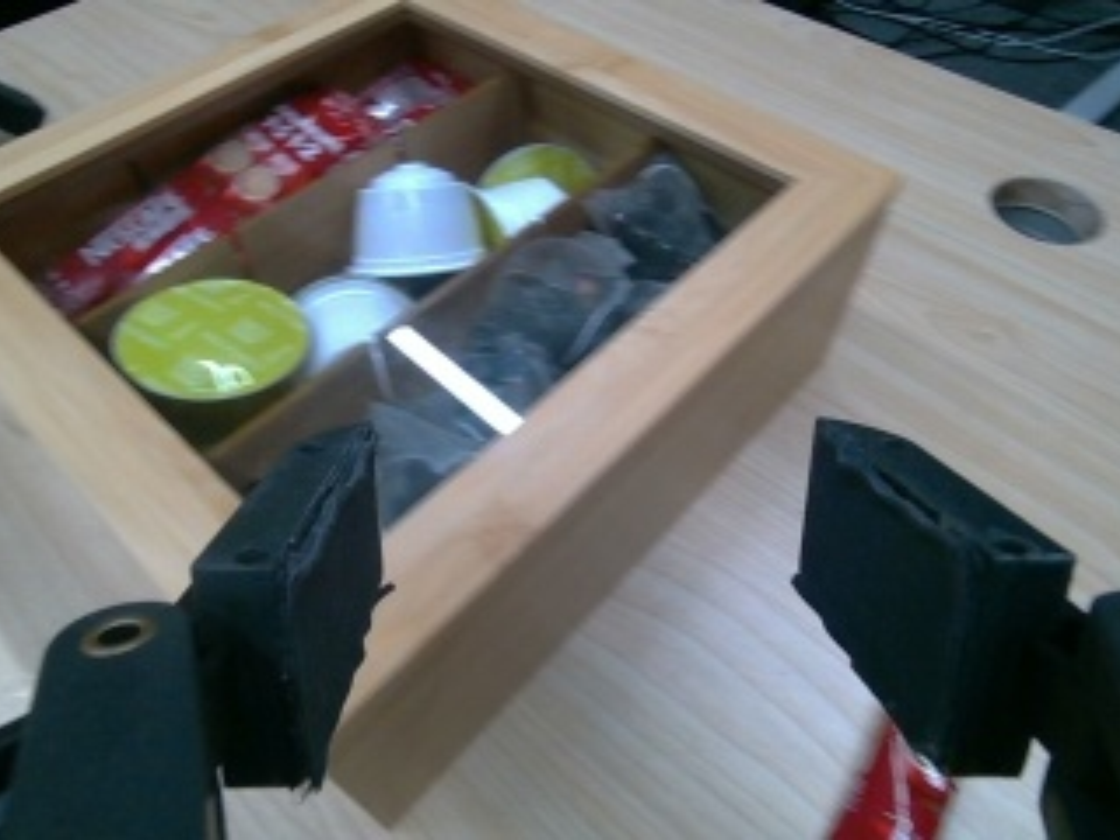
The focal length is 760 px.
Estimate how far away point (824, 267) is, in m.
0.229
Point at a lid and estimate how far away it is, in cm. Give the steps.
Pixel: (208, 341)
Endpoints: (113, 341), (306, 341)
Apparent size = 306 − 113 = 193 px
Real size ≈ 5.3 cm
Depth = focal length × real size ÷ apparent size = 760 × 5.3 ÷ 193 = 20.9 cm
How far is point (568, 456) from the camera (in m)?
0.178
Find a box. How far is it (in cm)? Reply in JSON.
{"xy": [509, 551], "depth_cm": 16.5}
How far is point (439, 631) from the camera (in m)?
0.156
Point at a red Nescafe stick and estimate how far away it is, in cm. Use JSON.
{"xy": [901, 799], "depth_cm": 20.0}
